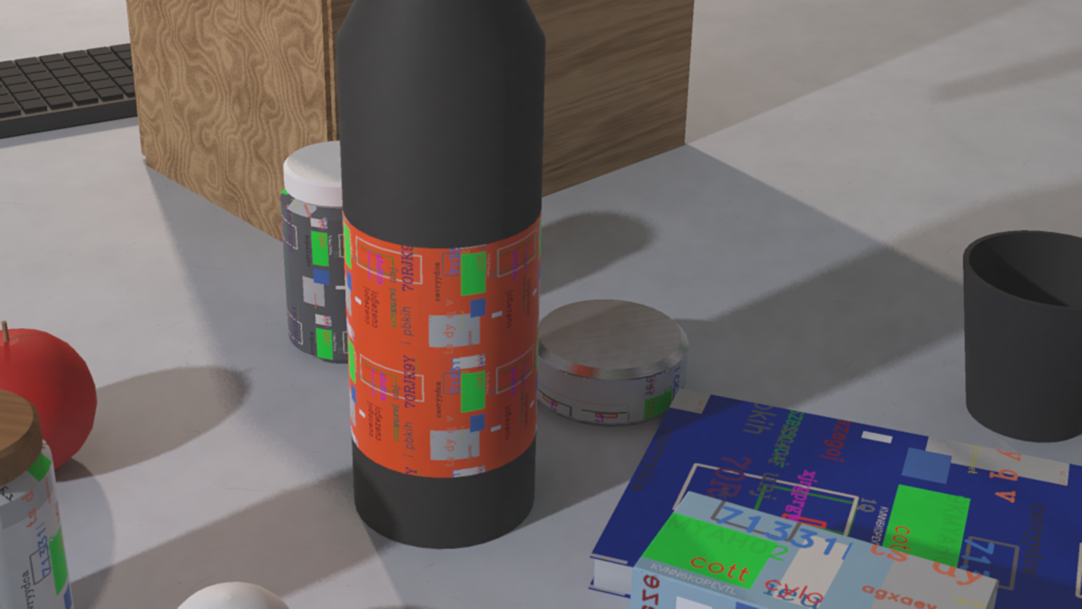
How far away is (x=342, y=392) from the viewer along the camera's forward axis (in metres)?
0.870

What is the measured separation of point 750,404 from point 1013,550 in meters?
0.160

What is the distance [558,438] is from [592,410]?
0.075 feet

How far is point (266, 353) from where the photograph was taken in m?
0.905

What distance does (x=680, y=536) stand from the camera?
639 millimetres

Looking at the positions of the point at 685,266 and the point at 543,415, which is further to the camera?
the point at 685,266

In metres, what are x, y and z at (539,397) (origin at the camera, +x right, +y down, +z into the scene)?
(-0.001, 0.049, 0.856)

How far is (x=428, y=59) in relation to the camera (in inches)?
25.16

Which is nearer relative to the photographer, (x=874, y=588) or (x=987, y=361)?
(x=874, y=588)

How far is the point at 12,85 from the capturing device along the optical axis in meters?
1.222

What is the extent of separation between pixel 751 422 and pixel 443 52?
0.918 feet

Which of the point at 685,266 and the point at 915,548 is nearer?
the point at 915,548

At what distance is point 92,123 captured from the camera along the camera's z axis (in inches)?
47.34

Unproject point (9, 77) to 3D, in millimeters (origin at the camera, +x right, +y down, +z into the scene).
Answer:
(-408, -174, 1238)

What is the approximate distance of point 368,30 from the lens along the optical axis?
64.9 centimetres

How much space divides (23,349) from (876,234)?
1.826 feet

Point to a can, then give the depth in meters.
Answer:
(609, 362), 0.834 meters

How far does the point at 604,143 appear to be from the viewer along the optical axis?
3.698 ft
